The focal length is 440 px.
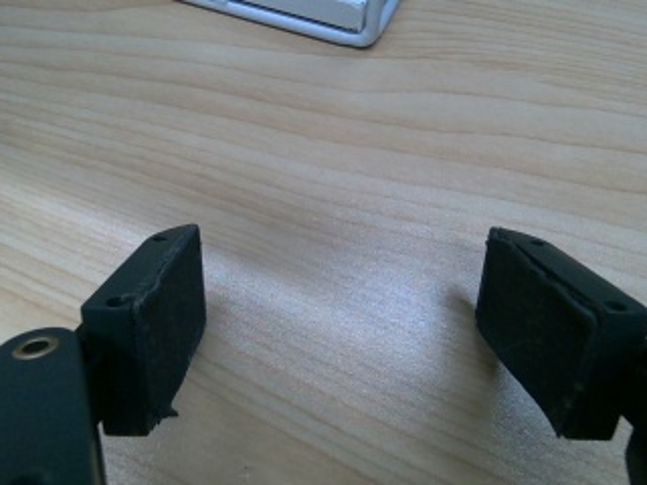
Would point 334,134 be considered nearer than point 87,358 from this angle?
No

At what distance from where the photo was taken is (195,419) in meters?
0.093

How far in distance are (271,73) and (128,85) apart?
47 millimetres

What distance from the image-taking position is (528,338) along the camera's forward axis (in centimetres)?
7.5

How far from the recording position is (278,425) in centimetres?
9.3

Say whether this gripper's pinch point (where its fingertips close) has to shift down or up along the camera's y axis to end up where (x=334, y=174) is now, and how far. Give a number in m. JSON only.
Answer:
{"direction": "up", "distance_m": 0.026}

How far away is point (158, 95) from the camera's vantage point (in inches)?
5.43

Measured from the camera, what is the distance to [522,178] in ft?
0.418

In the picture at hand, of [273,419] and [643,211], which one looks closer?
[273,419]

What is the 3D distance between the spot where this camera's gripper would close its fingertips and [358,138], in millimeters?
43

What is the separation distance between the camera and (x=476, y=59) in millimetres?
151

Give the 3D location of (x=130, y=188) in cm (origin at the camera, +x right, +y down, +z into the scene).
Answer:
(-5.4, -1.5, 12.1)

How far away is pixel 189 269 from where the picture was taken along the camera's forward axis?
8.5 cm

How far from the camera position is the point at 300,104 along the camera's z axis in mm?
138

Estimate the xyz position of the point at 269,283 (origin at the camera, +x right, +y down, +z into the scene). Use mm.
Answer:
(-13, 10, 109)

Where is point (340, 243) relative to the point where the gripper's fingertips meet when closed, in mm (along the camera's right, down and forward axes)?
(0, -6, 2)

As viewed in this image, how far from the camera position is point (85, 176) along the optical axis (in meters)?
0.122

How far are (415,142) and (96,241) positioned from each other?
0.308 feet

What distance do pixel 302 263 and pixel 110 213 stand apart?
0.178 ft

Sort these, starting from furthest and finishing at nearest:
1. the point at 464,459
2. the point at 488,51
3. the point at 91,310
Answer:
1. the point at 488,51
2. the point at 464,459
3. the point at 91,310

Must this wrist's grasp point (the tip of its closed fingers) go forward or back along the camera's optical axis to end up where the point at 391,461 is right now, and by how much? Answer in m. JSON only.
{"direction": "back", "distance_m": 0.022}

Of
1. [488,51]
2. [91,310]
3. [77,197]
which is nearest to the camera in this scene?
[91,310]

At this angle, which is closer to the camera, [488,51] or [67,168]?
[67,168]

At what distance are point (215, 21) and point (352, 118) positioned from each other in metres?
0.067

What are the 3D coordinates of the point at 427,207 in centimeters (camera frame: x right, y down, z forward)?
(2.8, -1.0, 12.1)
